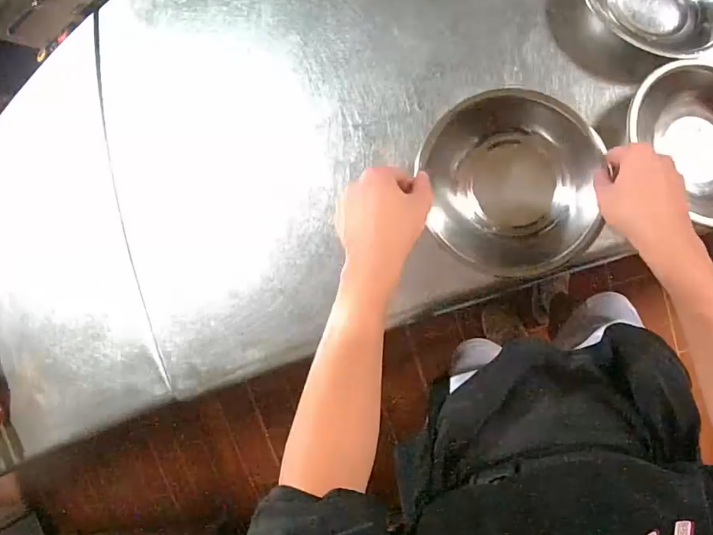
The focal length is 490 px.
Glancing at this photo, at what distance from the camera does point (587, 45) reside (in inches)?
20.70

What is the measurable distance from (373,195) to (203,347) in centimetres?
38.9

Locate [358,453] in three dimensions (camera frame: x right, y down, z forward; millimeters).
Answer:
(-1, 152, 379)

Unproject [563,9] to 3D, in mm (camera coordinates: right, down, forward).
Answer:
(243, -353, 532)

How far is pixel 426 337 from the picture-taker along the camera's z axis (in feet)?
4.664

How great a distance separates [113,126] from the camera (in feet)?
2.446

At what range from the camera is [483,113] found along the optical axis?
0.464m

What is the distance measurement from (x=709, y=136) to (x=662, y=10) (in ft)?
0.635

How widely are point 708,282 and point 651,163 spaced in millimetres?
110

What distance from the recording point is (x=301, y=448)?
15.11 inches

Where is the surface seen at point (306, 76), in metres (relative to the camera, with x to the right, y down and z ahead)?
(-0.077, -0.260, 0.625)

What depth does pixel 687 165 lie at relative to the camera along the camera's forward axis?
466mm

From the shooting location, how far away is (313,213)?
0.625 metres

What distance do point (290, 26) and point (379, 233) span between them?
0.404 metres

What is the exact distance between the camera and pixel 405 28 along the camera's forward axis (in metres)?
0.584

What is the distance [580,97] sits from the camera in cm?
51.5
